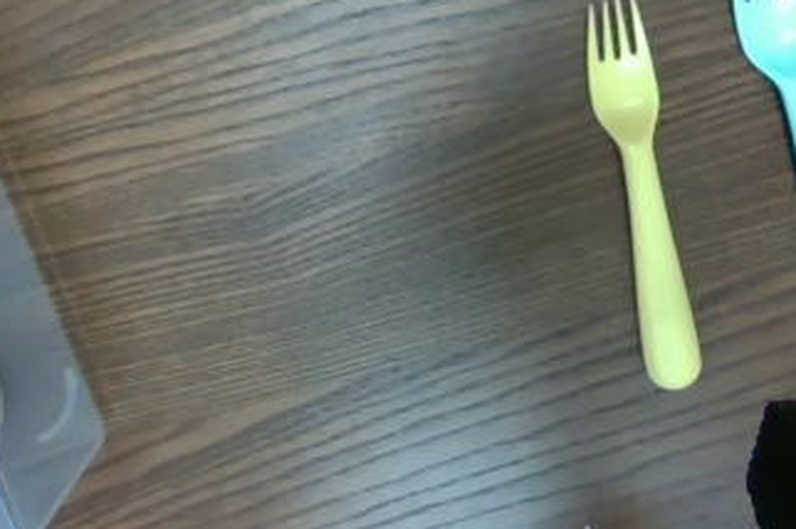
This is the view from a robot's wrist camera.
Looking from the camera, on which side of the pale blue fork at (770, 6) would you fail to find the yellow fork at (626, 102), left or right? right
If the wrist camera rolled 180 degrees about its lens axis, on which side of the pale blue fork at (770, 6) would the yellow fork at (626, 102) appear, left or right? right
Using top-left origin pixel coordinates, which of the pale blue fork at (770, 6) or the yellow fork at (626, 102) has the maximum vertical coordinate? the yellow fork
